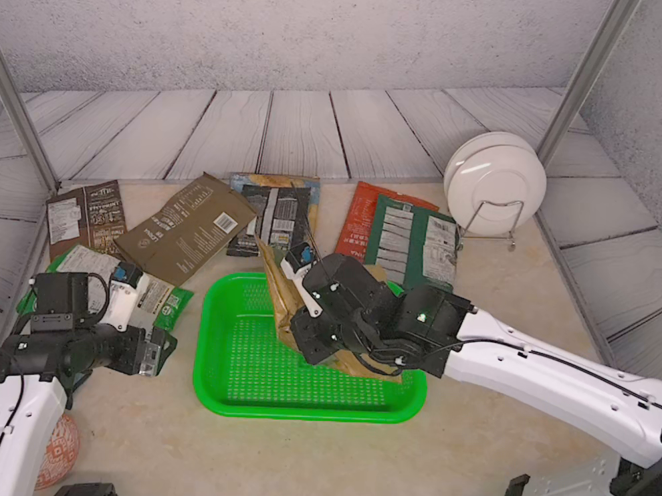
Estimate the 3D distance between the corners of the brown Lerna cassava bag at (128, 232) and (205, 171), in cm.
23.0
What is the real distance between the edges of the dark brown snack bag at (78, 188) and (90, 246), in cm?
17.9
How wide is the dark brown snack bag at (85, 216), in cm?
17.2
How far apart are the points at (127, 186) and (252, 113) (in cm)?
36.6
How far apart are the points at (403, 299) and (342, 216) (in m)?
0.620
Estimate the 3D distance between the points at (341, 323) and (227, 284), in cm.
40.0
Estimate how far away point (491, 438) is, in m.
0.845
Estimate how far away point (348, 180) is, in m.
1.272
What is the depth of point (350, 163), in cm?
123.0
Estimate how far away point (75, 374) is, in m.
0.574
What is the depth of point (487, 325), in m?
0.494
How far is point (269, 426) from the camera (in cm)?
85.8
